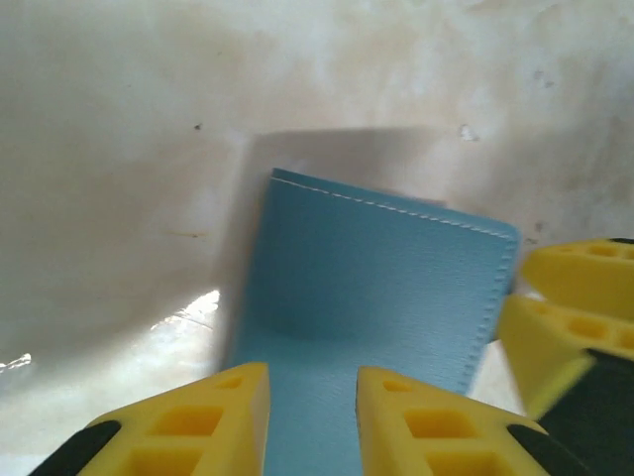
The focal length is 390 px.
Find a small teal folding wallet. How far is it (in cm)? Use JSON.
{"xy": [367, 277], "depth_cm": 11.3}
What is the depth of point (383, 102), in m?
0.131
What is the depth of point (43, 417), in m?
0.101
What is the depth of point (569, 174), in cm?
20.1
